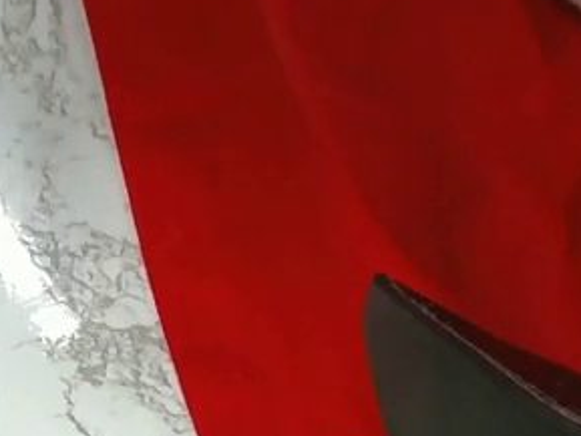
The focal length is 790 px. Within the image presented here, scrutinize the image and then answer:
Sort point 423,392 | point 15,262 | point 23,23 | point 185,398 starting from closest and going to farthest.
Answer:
point 423,392, point 23,23, point 15,262, point 185,398

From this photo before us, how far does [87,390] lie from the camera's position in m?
0.218

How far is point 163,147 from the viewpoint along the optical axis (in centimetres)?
18.9

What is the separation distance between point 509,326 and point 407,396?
7.0 centimetres

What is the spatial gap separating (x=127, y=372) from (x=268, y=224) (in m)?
0.060

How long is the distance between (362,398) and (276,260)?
1.95 inches

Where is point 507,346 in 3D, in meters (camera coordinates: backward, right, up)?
(-0.112, 0.029, -0.017)

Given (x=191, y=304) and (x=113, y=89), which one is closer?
(x=113, y=89)

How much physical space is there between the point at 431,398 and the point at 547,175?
81mm

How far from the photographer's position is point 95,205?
0.643ft

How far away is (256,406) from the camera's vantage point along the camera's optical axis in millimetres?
223

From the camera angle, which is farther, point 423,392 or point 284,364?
point 284,364

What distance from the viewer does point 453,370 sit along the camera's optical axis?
11.3 centimetres

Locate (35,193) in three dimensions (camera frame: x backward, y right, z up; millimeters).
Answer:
(-192, -64, 6)

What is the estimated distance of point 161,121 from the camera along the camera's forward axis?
0.187m

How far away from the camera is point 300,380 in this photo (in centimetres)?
22.0

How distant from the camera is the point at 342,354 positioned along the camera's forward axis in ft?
0.711

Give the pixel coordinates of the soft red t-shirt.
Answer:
(356, 133)
